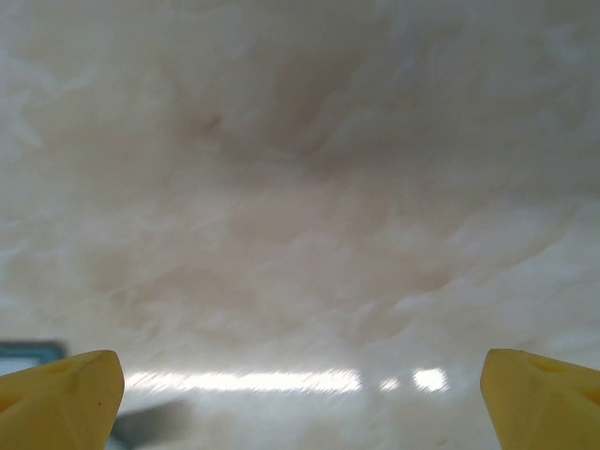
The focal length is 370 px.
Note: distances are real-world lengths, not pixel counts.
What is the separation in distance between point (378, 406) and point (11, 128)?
211mm

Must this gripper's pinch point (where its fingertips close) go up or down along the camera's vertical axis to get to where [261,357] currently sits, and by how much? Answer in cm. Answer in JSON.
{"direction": "down", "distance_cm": 2.4}

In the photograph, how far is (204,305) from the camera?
0.170m

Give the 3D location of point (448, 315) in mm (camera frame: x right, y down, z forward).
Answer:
(65, 38, 160)

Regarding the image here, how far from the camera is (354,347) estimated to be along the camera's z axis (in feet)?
0.544

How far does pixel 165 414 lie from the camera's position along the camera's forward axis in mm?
179

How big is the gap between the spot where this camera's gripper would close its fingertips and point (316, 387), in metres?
0.086

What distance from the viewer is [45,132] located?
0.544 feet

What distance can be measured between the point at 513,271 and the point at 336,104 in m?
0.103

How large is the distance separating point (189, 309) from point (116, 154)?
0.078 metres

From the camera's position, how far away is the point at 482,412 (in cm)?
16.4

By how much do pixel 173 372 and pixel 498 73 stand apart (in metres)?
0.194

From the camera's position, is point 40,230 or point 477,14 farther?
point 40,230

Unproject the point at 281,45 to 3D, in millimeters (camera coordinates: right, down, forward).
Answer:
(-8, -76, 152)

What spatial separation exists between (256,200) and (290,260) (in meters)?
0.030

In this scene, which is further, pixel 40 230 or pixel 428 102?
pixel 40 230

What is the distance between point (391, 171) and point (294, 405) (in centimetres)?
11.6

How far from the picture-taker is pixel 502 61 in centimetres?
14.5

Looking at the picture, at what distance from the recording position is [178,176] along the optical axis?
0.163 m

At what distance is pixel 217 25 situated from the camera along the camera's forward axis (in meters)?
0.153

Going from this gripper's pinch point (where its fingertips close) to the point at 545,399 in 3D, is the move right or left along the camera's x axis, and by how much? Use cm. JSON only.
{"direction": "right", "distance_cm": 4.7}

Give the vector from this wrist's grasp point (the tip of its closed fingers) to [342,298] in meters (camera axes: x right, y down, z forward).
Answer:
(0.018, -0.005, 0.070)

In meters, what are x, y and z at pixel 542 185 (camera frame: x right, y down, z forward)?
(0.099, -0.018, 0.150)

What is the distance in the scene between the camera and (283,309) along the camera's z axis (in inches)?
6.56

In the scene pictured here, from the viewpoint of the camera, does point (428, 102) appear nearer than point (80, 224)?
Yes
